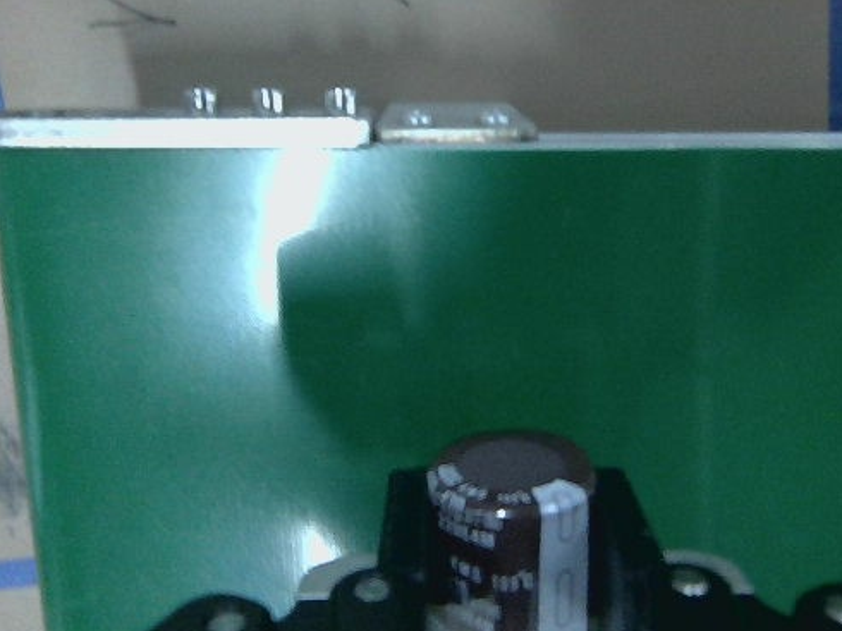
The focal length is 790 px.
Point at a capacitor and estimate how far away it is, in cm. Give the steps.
Position in the image: (512, 492)
Opposite edges: (436, 536), (587, 538)
Span in the image = √((587 - 436)² + (538 - 536)²) = 151 px
True span ≈ 2.7 cm
Distance = focal length × true span / span in the image = 790 × 2.7 / 151 = 14.1 cm
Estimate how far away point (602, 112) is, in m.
0.228
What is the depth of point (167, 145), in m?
0.156
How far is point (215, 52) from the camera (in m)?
0.225
